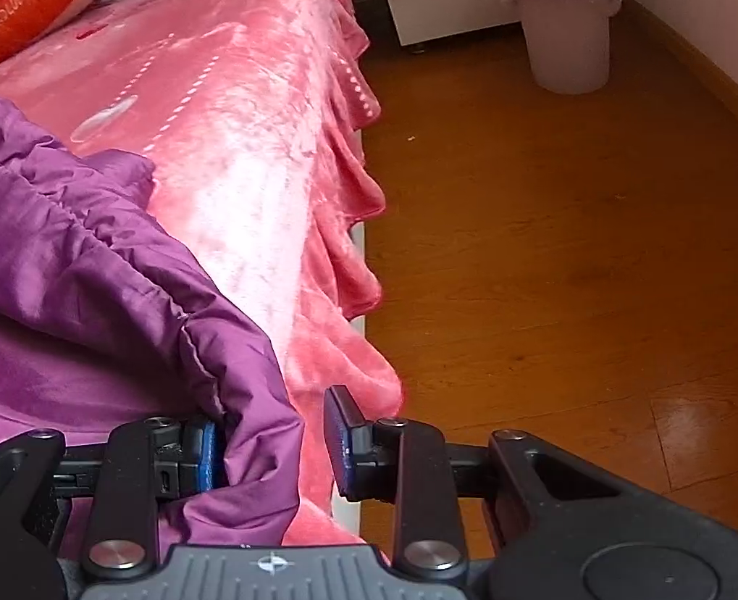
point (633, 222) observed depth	867 mm.
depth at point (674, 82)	1086 mm.
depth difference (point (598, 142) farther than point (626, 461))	397 mm.
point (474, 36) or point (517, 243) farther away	Point (474, 36).
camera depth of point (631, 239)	844 mm.
